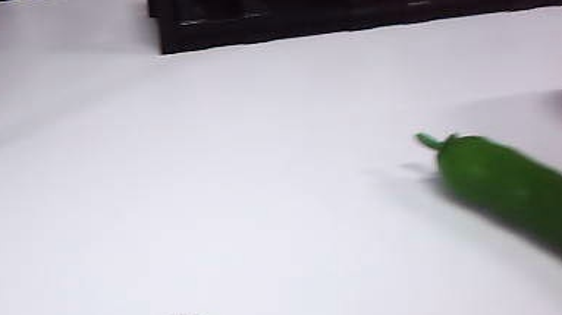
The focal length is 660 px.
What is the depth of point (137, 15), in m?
0.640
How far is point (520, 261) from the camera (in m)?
0.305
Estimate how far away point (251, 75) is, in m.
0.503
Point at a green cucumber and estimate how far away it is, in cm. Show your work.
Location: (548, 208)
Edge pixels: (523, 233), (561, 171)
Span in pixels = √((561 − 523)² + (233 − 171)²) = 73 px
True span ≈ 3.4 cm
Depth = focal length × true span ÷ span in pixels = 660 × 3.4 ÷ 73 = 30.7 cm
